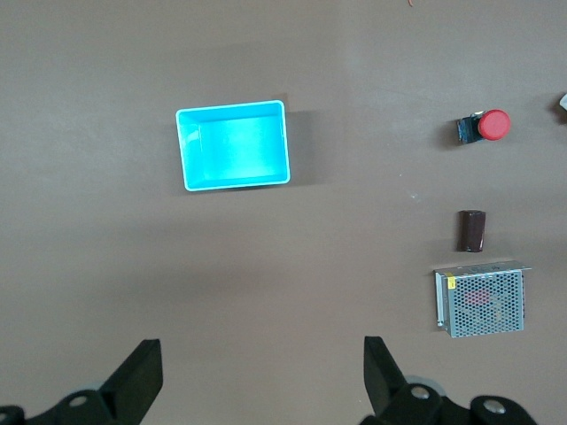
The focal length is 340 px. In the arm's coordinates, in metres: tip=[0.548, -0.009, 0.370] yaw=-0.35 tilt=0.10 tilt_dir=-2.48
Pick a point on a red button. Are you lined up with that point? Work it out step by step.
Red button: at (494, 124)
Where the gripper would land: (292, 214)
Gap right in the image ≈ 0.264 m
Gap up in the image ≈ 0.125 m
Image right, in the arm's axes = (cos(yaw), sin(yaw)) = (cos(-0.35), sin(-0.35)) = (0.939, -0.343)
Image up, in the arm's axes = (-sin(yaw), cos(yaw)) = (0.343, 0.939)
Move = gap right * image right + gap up * image up = 0.264 * (0.939, -0.343) + 0.125 * (0.343, 0.939) = (0.291, 0.027) m
Target = tip + move = (0.548, -0.009) + (0.291, 0.027) = (0.839, 0.018) m
Length of the move = sqrt(0.291^2 + 0.027^2) = 0.292 m
Lined up (within 0.02 m)? 0.292 >= 0.02, so no
